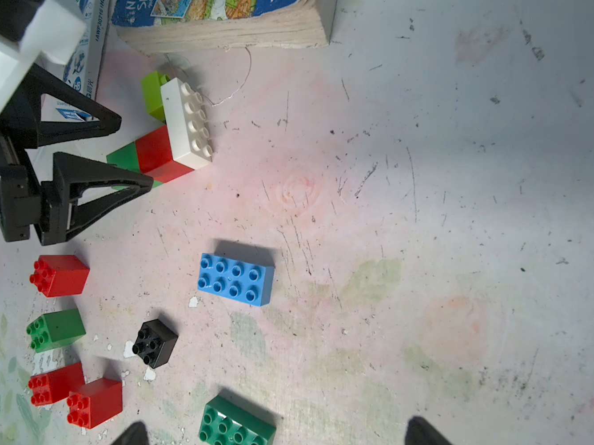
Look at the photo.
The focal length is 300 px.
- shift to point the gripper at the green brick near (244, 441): left 2.4 cm, then down 15.4 cm
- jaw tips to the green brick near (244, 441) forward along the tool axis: 10.2 cm
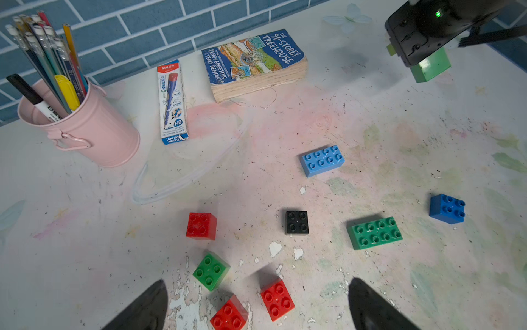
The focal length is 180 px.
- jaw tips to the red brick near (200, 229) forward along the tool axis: 13.6 cm
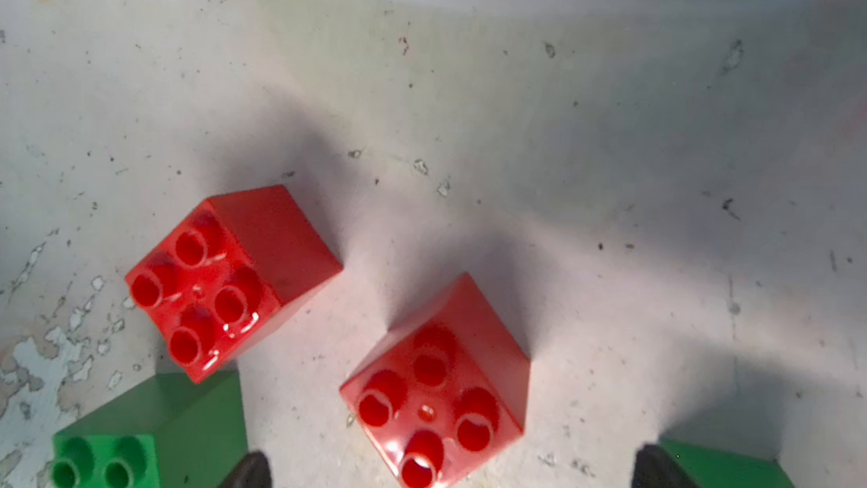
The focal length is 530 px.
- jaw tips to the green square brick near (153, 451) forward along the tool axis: 3.3 cm
